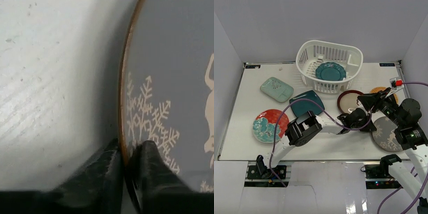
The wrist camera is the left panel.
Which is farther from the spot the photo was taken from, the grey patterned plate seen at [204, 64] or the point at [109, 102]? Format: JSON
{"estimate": "grey patterned plate seen at [204, 64]"}

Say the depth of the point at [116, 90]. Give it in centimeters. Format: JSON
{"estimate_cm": 14.5}

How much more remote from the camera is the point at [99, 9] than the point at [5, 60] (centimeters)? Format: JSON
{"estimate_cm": 2.7}

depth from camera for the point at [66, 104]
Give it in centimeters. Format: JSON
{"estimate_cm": 12.6}

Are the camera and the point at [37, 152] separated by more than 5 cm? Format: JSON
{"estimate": true}

